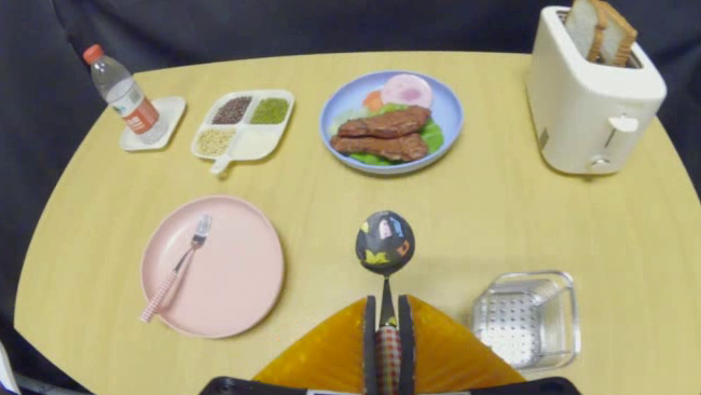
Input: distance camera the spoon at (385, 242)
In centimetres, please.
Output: 17.1
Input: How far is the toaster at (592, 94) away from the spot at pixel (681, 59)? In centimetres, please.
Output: 61.5
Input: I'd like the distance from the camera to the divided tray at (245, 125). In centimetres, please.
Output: 52.9
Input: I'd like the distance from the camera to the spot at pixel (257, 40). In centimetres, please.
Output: 71.8
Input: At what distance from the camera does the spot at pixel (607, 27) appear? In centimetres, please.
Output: 27.9
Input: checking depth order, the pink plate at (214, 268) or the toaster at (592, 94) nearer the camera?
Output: toaster
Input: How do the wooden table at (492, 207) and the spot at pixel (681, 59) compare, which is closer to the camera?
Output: wooden table at (492, 207)
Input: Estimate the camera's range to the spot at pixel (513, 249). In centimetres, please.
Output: 36.4
